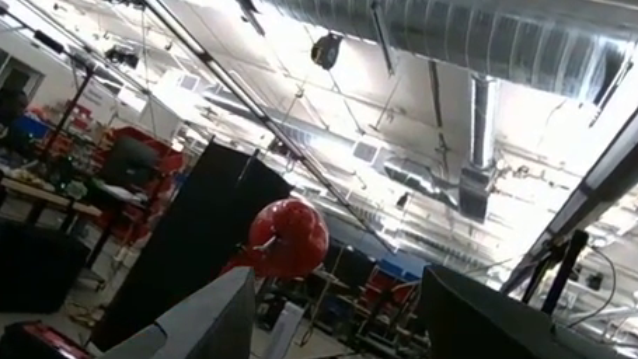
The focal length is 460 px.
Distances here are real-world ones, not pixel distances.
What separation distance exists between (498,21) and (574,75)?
18.91 inches

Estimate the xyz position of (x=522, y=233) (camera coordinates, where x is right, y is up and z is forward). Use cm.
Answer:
(252.7, -67.7, 569.9)

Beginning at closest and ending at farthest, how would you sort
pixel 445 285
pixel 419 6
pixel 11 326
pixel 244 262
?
pixel 445 285 → pixel 244 262 → pixel 11 326 → pixel 419 6

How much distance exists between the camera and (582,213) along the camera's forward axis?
116.93 inches

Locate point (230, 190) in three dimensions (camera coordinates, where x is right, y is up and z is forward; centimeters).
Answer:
(-68.0, -8.3, 346.2)

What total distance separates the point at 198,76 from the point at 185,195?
117.80 inches

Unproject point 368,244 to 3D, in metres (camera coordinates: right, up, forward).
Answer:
(0.648, -0.876, 6.065)

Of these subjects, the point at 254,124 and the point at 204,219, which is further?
the point at 254,124

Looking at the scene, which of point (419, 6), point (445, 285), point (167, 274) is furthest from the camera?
point (167, 274)

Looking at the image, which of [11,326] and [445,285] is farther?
[11,326]

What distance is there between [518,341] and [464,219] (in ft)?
20.20

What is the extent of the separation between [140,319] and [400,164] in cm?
379.6

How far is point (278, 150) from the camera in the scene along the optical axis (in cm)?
629.3

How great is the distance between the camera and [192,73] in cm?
607.6

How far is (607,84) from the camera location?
237.8cm

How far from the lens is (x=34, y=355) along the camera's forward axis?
6.878ft

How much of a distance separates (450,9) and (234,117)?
410.3 cm

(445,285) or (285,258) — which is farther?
(285,258)

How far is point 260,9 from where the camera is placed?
11.154ft

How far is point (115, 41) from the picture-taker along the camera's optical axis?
5.77m

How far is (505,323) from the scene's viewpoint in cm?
7.5

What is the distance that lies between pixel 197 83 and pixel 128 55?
2.988 ft

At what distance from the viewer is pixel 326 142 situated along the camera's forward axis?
20.541 ft
